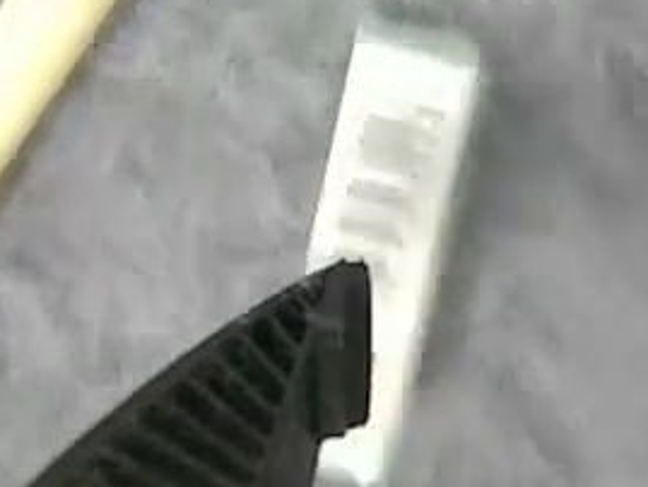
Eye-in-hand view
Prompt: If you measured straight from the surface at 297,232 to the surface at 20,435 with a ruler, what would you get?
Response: 0.052 m

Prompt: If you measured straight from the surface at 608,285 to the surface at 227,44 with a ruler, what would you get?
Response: 0.064 m

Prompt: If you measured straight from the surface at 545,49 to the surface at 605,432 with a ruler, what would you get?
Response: 0.060 m

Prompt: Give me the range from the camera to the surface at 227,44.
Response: 0.148 m

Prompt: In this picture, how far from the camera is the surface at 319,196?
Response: 0.154 m

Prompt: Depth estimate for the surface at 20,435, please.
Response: 0.171 m

